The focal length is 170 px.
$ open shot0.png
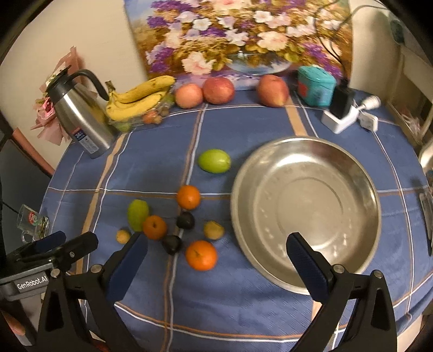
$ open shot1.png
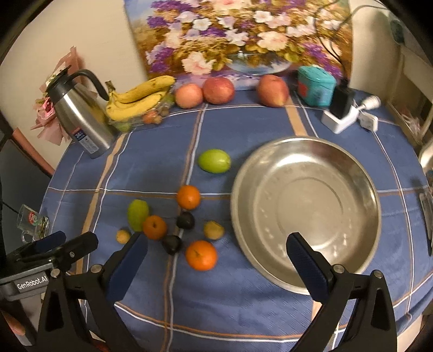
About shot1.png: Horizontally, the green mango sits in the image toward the left.
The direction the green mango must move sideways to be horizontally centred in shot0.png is right.
